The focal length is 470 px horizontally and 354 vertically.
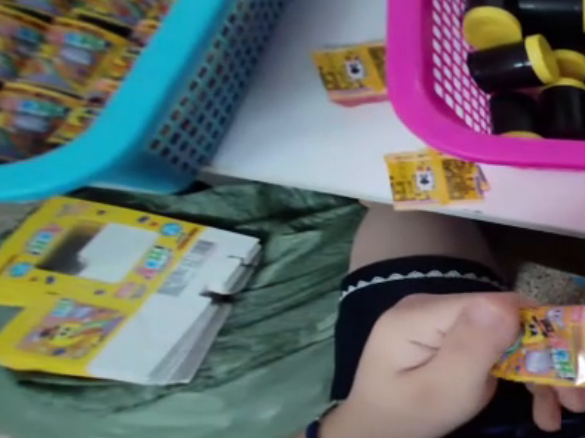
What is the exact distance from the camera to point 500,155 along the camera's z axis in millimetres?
205

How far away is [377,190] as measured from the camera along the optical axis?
32.3 cm

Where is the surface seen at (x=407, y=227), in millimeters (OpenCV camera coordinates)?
(94, 6, 547)

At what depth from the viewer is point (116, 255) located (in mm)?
911

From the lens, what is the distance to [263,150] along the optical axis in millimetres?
355

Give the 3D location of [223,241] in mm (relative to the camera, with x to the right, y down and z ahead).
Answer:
(-91, 44, 879)

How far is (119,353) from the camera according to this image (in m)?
0.84

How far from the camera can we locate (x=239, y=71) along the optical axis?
35.1 centimetres

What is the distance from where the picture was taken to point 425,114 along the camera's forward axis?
223mm

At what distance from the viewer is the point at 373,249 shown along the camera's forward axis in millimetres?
554

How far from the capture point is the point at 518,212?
279 mm
